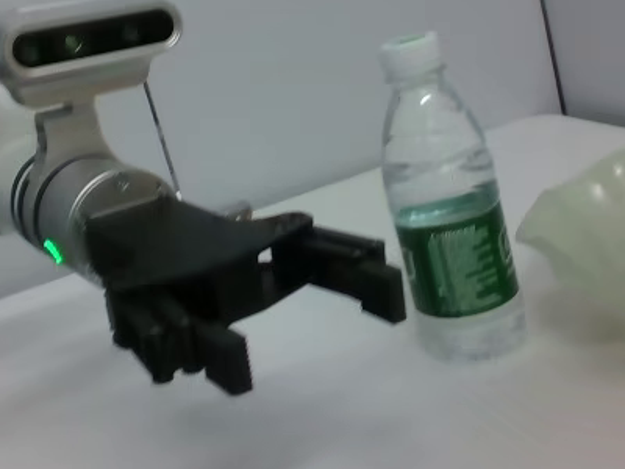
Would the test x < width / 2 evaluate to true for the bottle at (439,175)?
no
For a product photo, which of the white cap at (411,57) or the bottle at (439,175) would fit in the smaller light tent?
the white cap
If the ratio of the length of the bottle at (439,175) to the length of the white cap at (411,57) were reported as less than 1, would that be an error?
yes
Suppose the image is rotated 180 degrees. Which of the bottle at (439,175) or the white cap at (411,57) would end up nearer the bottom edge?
the white cap
